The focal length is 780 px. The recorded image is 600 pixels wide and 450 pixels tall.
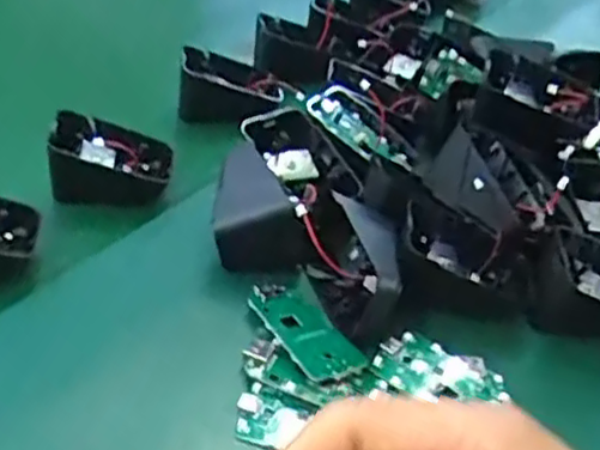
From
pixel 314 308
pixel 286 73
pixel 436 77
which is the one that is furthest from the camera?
pixel 286 73

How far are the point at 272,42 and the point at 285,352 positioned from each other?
1.013ft

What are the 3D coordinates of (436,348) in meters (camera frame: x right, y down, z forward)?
(0.062, 0.056, 0.355)

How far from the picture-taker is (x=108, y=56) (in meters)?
0.892

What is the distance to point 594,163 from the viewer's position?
1.434 feet

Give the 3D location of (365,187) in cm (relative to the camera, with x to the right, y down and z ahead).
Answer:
(3.5, -2.0, 41.5)

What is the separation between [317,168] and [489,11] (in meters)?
0.403

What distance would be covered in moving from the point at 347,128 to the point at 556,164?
119 mm

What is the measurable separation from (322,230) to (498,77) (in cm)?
15.1

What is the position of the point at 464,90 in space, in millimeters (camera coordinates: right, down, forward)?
(103, -85, 497)

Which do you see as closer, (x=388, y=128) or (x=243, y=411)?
(x=243, y=411)

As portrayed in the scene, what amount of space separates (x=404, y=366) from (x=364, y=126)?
17.1 centimetres

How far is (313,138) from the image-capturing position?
44.2 cm

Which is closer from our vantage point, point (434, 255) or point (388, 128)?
point (434, 255)

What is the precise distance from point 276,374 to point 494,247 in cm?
13.2

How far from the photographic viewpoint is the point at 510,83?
46.0cm

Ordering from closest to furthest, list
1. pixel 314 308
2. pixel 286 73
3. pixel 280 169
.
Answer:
pixel 314 308 → pixel 280 169 → pixel 286 73

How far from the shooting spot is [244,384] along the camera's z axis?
1.090 feet

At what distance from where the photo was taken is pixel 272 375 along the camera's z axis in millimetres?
335

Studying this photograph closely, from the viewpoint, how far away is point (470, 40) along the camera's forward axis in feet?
1.766

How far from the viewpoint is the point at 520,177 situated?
1.371ft

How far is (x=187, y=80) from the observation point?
19.82 inches

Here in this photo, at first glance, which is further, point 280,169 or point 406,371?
point 280,169
